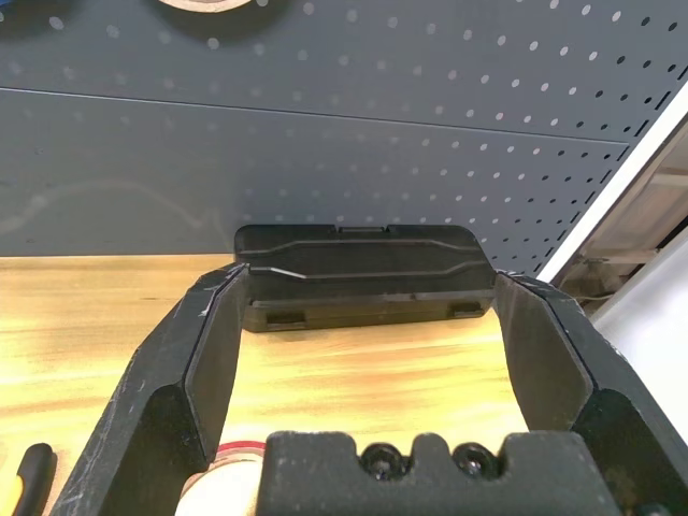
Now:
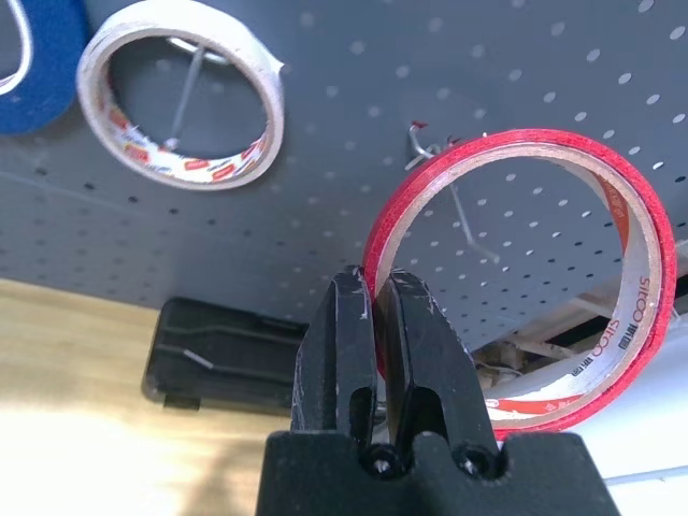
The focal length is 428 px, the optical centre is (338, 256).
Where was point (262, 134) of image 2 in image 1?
out of view
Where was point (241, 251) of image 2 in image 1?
[294, 117]
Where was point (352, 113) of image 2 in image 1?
out of view
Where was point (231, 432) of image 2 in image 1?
[348, 348]
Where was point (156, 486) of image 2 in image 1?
[287, 413]
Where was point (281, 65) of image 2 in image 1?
out of view
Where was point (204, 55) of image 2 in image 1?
out of view
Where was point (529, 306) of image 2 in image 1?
[631, 104]
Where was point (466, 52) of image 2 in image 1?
out of view
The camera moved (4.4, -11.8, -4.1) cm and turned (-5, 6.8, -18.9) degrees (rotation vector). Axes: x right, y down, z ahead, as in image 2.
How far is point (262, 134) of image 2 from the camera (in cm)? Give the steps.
In image 1: out of view, so can't triangulate
Depth ≈ 21.6 cm
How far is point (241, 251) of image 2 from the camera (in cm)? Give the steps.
In image 1: (294, 117)
Lens distortion: small
Without the rotation = (294, 117) rotated by (5, -6.8, 18.9) degrees = (297, 57)
Disparity in y = 57 - 251 = -194 px
Pixels from centre = 57 - 256 = -199 px
Depth = (focal length * move down - pixels from centre * move ahead) / disparity = (428 * (-11.8) - (-199) * (-4.1)) / (-194) = (-5050.4 - 815.9) / (-194) = -5866.3 / (-194) = 30.2 cm
